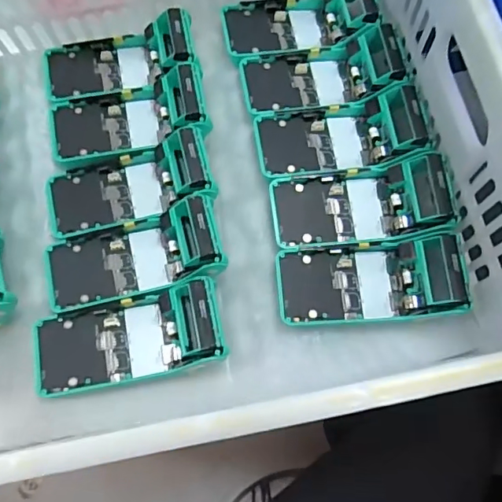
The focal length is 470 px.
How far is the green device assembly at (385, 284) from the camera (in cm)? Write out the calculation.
Edges: (278, 294), (466, 272)
Actual size ≈ 17.5 cm
Size in the image = √((466 - 278)² + (294 - 272)²) = 189 px
Depth = focal length × actual size / size in the image = 470 × 17.5 / 189 = 43.5 cm
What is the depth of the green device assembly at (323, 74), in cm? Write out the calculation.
Edges: (245, 96), (401, 53)
Actual size ≈ 17.1 cm
Size in the image = √((401 - 245)² + (96 - 53)²) = 162 px
Depth = focal length × actual size / size in the image = 470 × 17.1 / 162 = 49.6 cm
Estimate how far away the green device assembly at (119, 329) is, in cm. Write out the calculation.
Edges: (36, 368), (219, 317)
Actual size ≈ 17.3 cm
Size in the image = √((219 - 36)² + (368 - 317)²) = 190 px
Depth = focal length × actual size / size in the image = 470 × 17.3 / 190 = 42.8 cm
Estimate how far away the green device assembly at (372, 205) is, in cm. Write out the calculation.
Edges: (273, 221), (450, 187)
Actual size ≈ 17.3 cm
Size in the image = √((450 - 273)² + (221 - 187)²) = 180 px
Depth = focal length × actual size / size in the image = 470 × 17.3 / 180 = 45.2 cm
